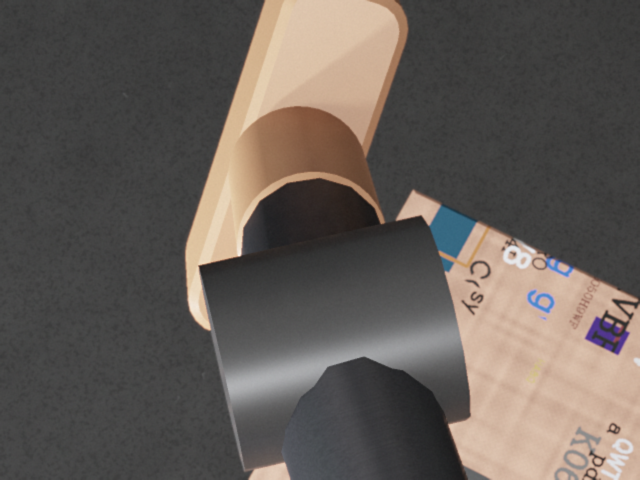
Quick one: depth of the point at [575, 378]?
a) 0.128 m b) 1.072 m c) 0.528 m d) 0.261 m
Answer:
b
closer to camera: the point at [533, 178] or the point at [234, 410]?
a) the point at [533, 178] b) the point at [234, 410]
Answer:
b
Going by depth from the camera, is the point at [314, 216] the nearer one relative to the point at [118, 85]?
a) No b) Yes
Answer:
b
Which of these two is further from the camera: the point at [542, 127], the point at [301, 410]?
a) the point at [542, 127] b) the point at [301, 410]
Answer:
a
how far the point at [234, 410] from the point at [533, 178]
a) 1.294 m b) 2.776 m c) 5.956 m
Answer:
a
